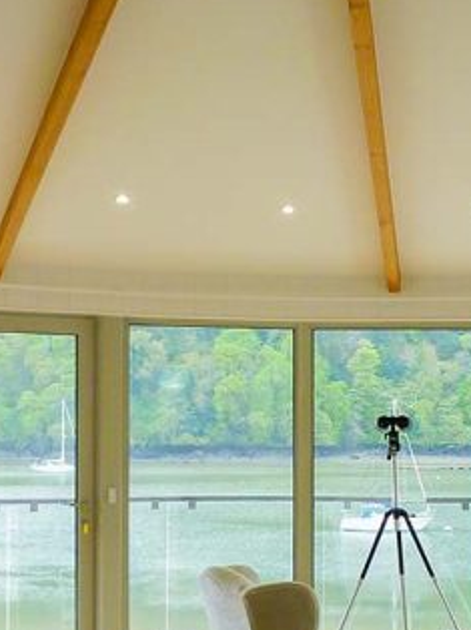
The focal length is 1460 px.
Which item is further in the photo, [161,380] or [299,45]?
[161,380]

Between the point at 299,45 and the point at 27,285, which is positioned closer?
the point at 299,45

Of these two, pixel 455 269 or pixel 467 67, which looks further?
pixel 455 269

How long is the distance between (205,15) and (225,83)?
52cm

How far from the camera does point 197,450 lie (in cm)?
853

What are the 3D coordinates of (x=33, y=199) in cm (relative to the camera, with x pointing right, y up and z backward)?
(-99, 57, -726)

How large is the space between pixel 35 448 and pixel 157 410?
73cm

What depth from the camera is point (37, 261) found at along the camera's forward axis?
8.01m

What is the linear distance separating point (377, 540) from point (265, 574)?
1056 millimetres

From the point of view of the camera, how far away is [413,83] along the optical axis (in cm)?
637

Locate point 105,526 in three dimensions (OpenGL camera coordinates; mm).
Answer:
(-728, -1190, -8381)

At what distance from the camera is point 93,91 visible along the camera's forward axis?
644 cm

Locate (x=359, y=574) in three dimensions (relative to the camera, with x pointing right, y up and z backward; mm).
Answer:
(711, -1478, -8344)

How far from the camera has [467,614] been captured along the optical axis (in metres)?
8.38

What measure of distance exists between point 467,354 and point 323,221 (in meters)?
1.39

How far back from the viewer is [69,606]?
836 centimetres

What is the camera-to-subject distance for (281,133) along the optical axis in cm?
685

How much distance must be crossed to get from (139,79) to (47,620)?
3.39 metres

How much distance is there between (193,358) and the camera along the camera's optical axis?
8.58 meters

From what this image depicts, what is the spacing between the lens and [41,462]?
27.3 feet

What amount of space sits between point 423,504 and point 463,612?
655 millimetres
